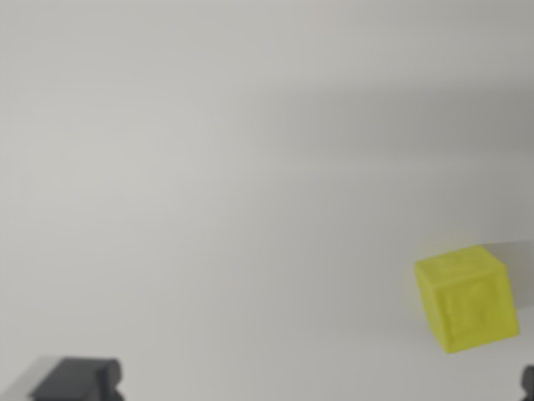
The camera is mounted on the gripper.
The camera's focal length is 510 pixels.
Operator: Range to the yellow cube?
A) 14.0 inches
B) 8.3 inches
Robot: A) 14.0 inches
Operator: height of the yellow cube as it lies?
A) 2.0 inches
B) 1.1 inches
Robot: A) 2.0 inches
